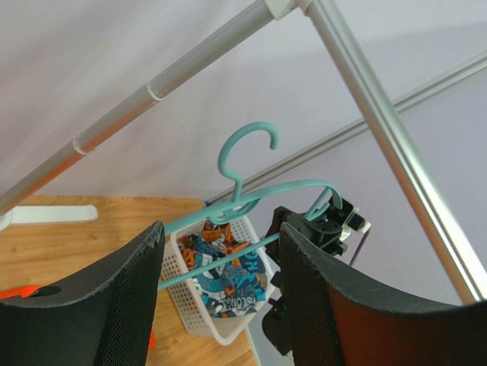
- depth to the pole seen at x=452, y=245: 0.206 m.
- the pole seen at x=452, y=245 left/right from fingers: Right 0.145 m.
